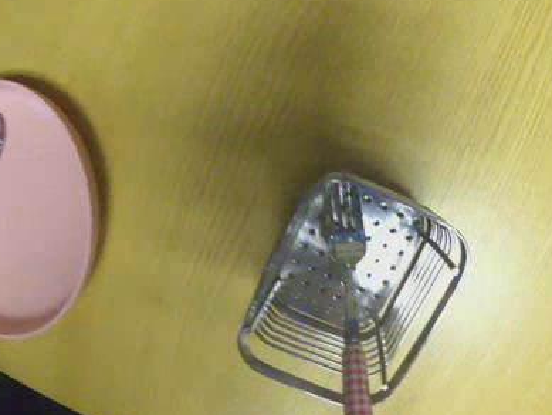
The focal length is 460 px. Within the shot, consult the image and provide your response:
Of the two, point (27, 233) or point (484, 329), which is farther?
point (27, 233)

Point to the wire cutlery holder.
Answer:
(359, 275)

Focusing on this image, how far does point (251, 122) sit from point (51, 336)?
0.787 ft

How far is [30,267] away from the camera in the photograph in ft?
1.027

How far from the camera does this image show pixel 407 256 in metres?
0.262

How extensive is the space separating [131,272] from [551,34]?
32.5 cm

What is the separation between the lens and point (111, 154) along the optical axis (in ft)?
0.982

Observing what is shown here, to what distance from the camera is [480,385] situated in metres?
0.269

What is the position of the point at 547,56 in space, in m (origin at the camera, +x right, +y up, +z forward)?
(0.160, 0.113, 0.237)

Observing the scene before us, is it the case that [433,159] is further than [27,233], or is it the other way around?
[27,233]

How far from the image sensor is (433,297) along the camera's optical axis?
0.262 metres

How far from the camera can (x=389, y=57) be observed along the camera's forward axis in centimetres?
25.8

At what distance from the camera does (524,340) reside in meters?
0.260

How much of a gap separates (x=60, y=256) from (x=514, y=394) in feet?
1.109

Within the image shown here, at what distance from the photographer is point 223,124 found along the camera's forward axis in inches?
11.11

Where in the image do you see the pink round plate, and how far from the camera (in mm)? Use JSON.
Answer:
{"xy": [29, 225], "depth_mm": 311}

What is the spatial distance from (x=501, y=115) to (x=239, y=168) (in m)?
0.162

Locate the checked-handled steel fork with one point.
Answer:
(352, 340)

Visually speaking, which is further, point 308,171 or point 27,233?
point 27,233

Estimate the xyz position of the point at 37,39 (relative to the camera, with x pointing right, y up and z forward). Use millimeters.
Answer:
(-191, 154, 309)
